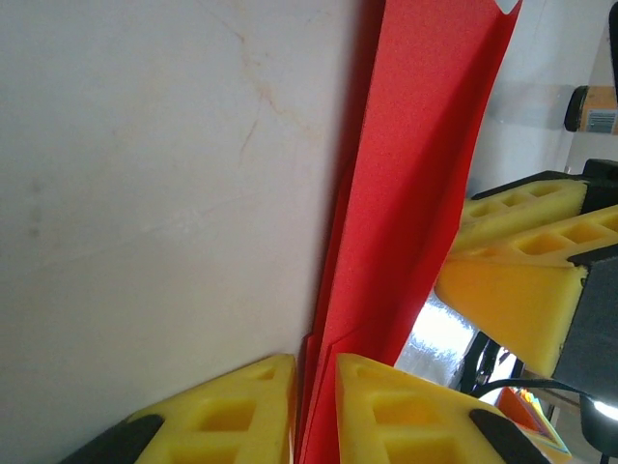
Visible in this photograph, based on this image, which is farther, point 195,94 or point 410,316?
point 410,316

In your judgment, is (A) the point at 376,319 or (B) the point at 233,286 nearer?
(B) the point at 233,286

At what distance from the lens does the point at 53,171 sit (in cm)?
4.5

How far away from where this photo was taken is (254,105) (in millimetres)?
65

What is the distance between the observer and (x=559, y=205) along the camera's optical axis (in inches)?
5.30

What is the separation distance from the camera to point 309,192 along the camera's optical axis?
84 mm

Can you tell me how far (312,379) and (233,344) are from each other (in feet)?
0.108

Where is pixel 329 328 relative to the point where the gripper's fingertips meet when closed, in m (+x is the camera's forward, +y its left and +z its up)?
(0.008, -0.004, 0.009)

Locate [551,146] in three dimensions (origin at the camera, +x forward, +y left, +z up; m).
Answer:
(0.358, -0.231, 0.081)

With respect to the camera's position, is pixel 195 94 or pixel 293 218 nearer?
pixel 195 94

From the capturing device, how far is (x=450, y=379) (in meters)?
0.285

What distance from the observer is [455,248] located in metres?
0.137

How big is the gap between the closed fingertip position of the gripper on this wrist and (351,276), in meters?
0.026

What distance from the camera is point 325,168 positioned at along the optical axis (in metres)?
0.087

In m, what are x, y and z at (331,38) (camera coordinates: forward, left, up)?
(0.076, -0.004, 0.039)

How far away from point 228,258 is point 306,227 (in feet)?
0.074

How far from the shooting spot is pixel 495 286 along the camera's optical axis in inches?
4.43

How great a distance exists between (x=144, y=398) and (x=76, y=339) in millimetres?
19

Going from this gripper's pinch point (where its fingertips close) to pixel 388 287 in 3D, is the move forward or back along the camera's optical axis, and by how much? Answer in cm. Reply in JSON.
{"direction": "forward", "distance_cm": 2.9}

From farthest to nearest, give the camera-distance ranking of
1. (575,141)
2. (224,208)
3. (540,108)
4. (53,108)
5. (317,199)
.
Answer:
(575,141)
(540,108)
(317,199)
(224,208)
(53,108)

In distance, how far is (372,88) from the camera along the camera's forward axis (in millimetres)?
86

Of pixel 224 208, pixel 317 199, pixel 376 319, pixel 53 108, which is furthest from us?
pixel 376 319

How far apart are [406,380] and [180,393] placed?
0.143 feet

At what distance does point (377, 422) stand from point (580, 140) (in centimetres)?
63.1

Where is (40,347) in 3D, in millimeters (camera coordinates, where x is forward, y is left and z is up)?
(49, 35, -15)

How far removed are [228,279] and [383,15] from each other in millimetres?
65

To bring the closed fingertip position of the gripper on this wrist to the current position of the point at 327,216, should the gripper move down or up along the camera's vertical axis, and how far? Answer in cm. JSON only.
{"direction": "up", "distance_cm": 3.9}
